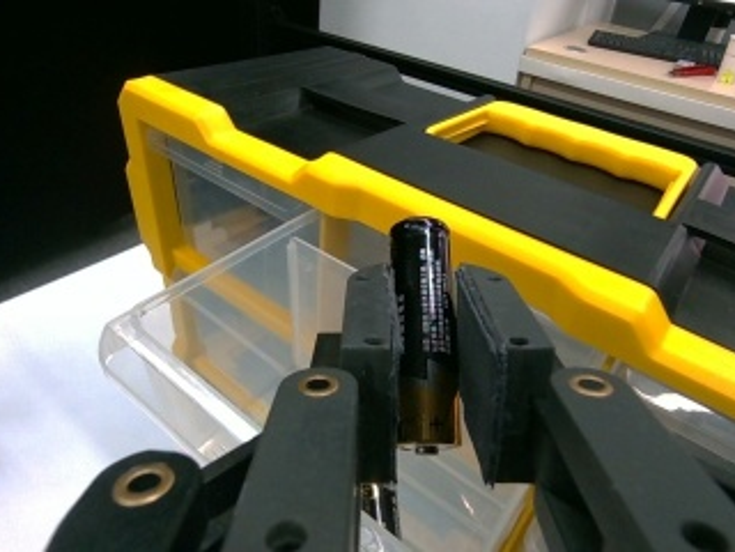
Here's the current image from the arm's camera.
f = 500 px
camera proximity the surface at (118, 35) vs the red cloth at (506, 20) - not in the image
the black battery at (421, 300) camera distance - 8.8 cm
